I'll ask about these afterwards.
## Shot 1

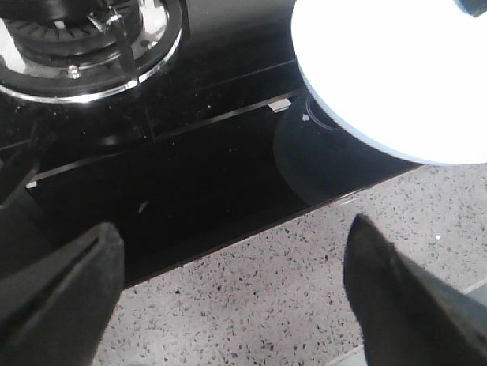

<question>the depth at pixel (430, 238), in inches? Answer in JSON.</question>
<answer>{"estimate_in": 10.0}</answer>
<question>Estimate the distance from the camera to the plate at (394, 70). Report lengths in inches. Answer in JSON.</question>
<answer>{"estimate_in": 10.4}</answer>
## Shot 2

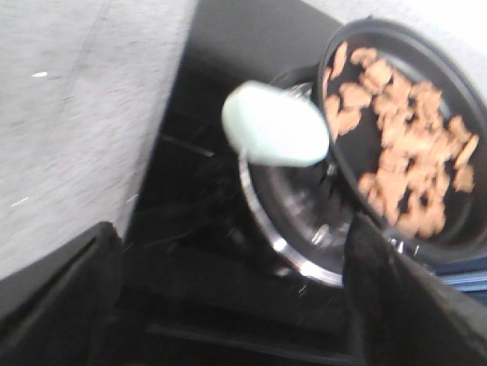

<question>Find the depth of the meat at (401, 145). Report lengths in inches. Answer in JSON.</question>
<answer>{"estimate_in": 10.6}</answer>
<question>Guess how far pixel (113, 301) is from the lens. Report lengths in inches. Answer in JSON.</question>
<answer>{"estimate_in": 4.1}</answer>
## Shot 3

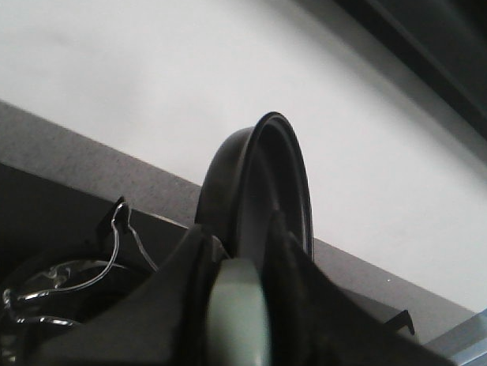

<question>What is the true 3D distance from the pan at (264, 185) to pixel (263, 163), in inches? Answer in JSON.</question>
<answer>{"estimate_in": 0.6}</answer>
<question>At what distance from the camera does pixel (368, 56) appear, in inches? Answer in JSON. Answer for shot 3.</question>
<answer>{"estimate_in": 18.5}</answer>
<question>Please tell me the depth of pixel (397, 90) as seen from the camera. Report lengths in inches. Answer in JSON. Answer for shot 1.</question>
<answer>{"estimate_in": 10.1}</answer>
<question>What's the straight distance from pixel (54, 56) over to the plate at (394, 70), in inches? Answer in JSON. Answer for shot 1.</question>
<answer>{"estimate_in": 10.2}</answer>
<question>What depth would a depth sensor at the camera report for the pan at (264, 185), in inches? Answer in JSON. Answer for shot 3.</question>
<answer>{"estimate_in": 10.1}</answer>
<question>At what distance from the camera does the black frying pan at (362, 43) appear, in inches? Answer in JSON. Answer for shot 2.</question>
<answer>{"estimate_in": 11.0}</answer>
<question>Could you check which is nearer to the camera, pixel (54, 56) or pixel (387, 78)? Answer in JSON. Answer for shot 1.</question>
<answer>{"estimate": "pixel (387, 78)"}</answer>
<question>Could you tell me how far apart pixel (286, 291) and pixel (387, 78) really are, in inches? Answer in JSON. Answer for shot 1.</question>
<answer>{"estimate_in": 6.1}</answer>
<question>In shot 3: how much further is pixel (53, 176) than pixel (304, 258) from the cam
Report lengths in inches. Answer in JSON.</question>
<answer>{"estimate_in": 12.6}</answer>
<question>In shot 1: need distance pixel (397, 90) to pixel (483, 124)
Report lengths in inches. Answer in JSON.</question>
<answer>{"estimate_in": 2.2}</answer>
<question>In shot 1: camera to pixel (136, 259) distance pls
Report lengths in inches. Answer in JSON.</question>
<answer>{"estimate_in": 9.4}</answer>
